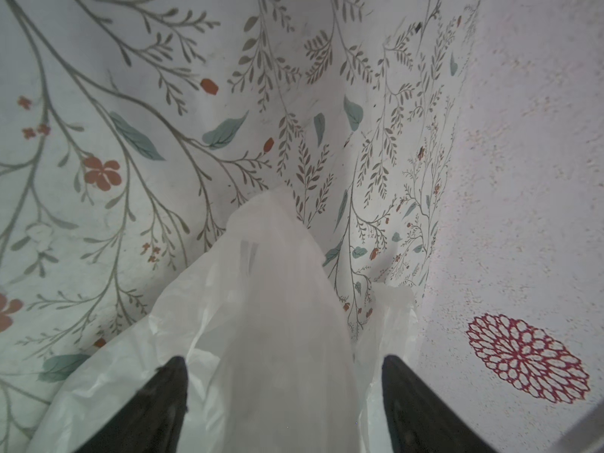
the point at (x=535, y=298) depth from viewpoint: 43 cm.
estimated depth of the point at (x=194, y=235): 16 cm.
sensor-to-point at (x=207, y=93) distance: 14 cm.
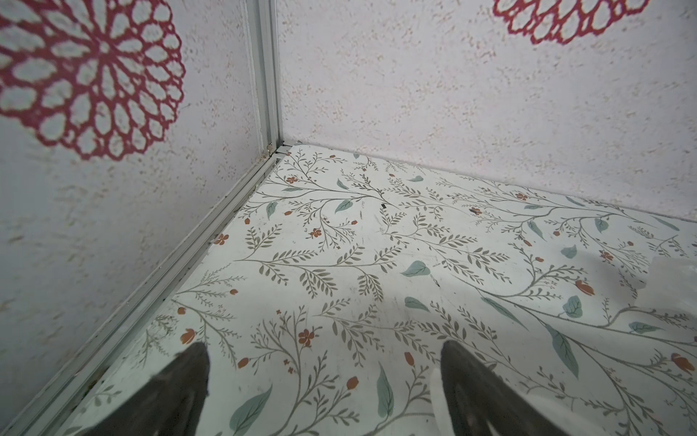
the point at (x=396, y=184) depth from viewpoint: 37 cm.
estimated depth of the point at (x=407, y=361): 20 cm.
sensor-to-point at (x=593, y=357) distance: 20 cm.
